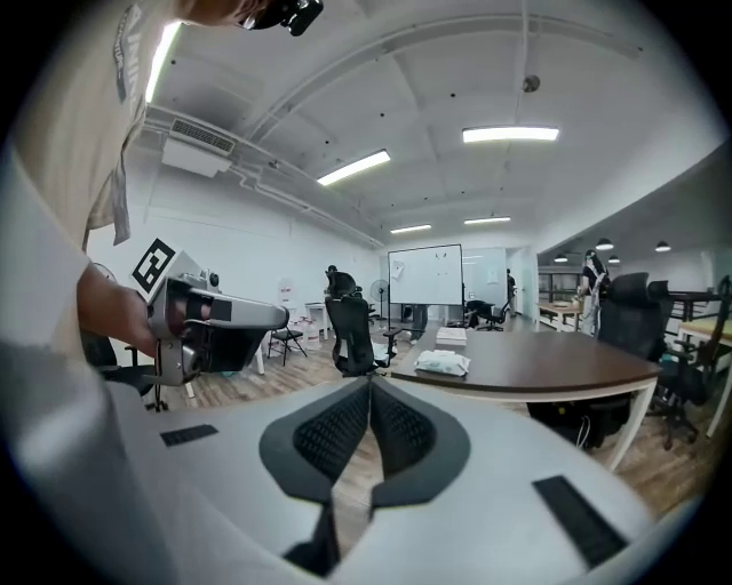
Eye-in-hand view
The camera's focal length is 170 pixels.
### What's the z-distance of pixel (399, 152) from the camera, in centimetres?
The depth is 282.8 centimetres.

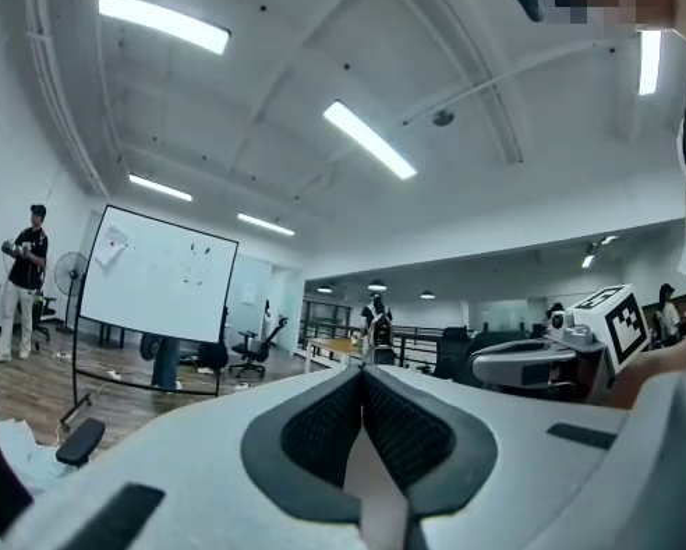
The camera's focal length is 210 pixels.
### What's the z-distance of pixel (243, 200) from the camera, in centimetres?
The depth is 459.0 centimetres.

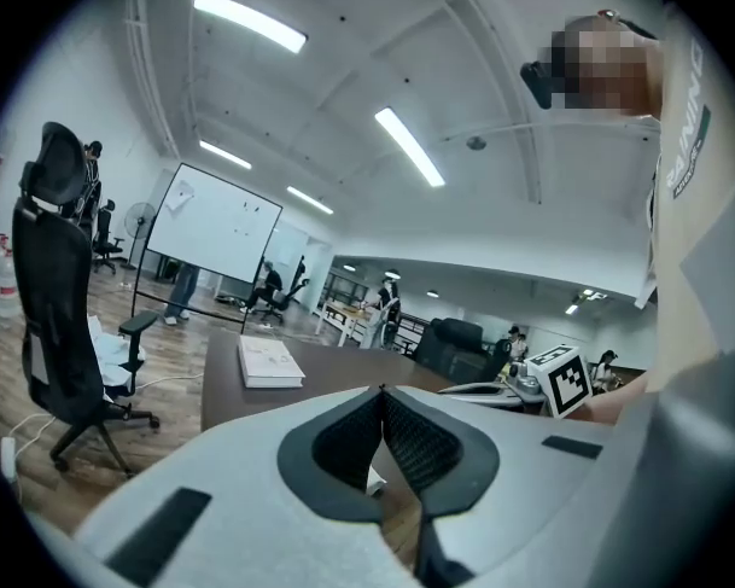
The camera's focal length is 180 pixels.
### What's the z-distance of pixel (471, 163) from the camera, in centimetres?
The depth is 230.3 centimetres.

